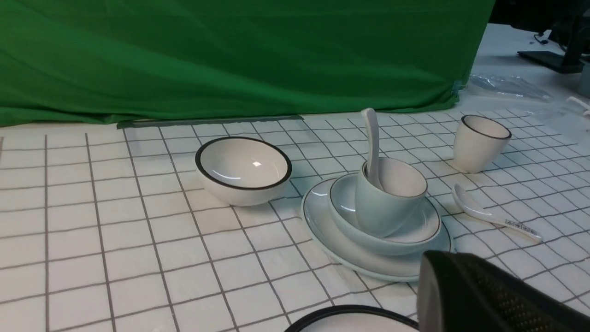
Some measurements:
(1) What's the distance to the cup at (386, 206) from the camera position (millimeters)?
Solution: 434 millimeters.
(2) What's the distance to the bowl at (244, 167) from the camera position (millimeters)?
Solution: 525 millimeters.
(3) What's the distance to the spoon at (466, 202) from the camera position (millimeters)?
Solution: 574 millimeters.
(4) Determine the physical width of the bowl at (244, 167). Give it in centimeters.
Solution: 10.7 centimeters.
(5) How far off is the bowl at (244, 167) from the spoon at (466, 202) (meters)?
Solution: 0.306 meters.
